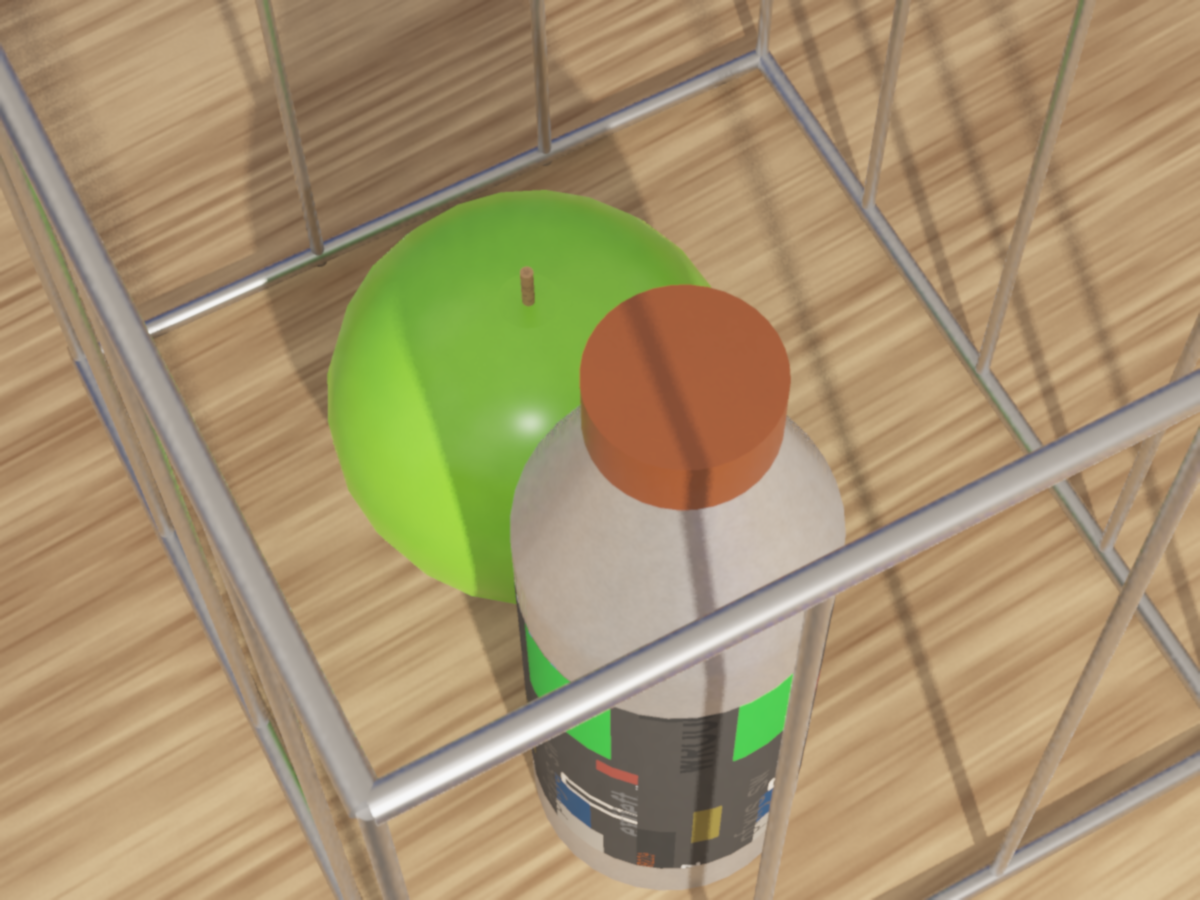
Please verify whether the lens is less than 0.24 m from the bottle at (656, 557). Nope
Which sits in front relative to the camera, pixel (833, 174) or pixel (777, 744)? Pixel (777, 744)
The bottle at (656, 557) to pixel (777, 744), how far? Approx. 0.075 m
What distance separates pixel (824, 685) from the camera? Approx. 0.485 m
